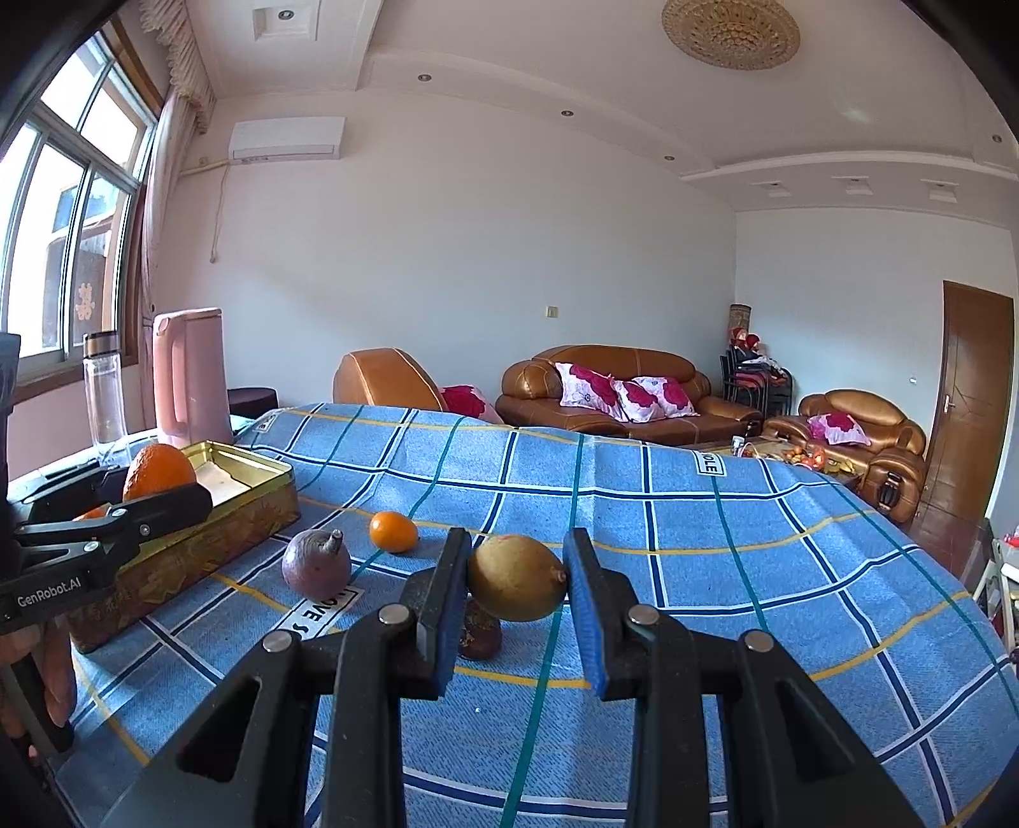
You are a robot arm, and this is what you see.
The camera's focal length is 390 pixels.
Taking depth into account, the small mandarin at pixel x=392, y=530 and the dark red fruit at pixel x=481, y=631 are 13.2 cm apart.
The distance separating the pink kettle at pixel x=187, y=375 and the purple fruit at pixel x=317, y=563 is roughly 41.0 cm.
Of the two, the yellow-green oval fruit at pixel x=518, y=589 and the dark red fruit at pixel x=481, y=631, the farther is the dark red fruit.
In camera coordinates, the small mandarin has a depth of 30.2 cm.
